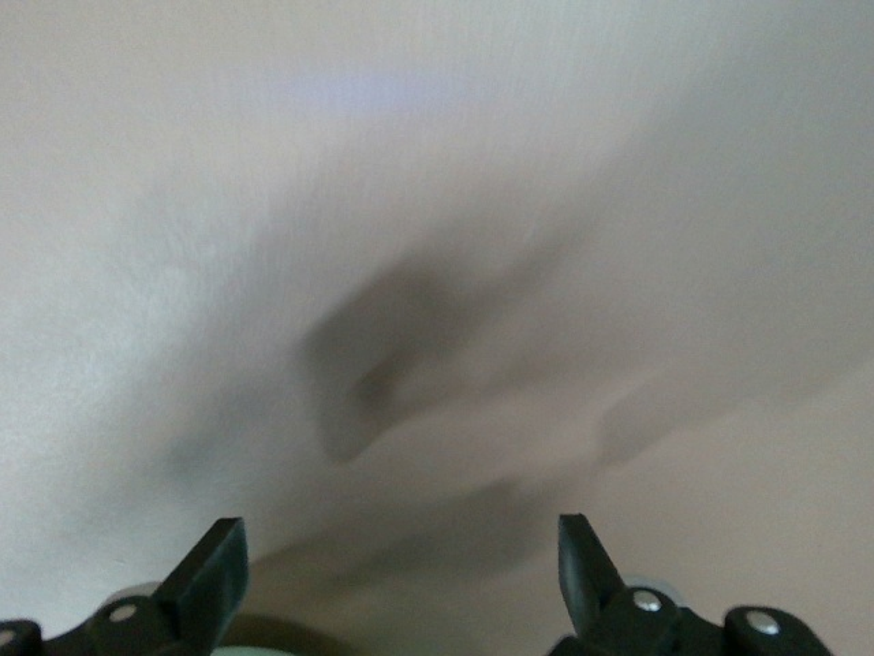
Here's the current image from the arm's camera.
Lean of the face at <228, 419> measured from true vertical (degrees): 90
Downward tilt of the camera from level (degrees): 68
